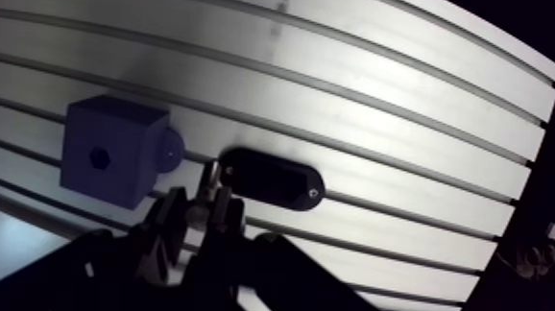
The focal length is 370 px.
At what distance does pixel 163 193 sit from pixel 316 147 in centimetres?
15.9

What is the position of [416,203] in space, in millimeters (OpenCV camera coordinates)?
(147, 50, 367)

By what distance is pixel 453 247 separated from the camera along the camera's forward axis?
384 millimetres

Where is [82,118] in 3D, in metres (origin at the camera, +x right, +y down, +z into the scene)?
(-0.157, -0.031, 0.266)

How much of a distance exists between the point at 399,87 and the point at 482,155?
124 millimetres

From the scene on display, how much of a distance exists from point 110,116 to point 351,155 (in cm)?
22.1

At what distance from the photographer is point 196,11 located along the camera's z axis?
312mm

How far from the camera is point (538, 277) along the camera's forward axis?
157.0 cm

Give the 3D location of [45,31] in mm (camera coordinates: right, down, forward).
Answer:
(-237, -130, 308)

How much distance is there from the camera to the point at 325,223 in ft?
1.214

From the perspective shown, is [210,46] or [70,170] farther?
[210,46]

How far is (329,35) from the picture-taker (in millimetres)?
327

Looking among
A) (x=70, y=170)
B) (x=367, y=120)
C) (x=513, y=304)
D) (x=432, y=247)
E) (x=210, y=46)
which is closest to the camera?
(x=70, y=170)

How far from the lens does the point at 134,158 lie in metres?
0.275

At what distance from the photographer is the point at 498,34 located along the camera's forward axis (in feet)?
1.050

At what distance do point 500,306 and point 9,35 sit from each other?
7.347 ft

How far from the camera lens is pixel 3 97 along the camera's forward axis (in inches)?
12.74

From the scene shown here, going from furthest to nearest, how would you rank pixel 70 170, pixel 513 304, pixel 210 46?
pixel 513 304, pixel 210 46, pixel 70 170

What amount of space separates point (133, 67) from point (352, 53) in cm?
20.5

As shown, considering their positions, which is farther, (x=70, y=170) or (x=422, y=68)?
(x=422, y=68)

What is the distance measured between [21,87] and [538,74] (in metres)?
0.575

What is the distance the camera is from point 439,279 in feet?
1.299

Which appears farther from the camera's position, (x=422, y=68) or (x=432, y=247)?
(x=432, y=247)
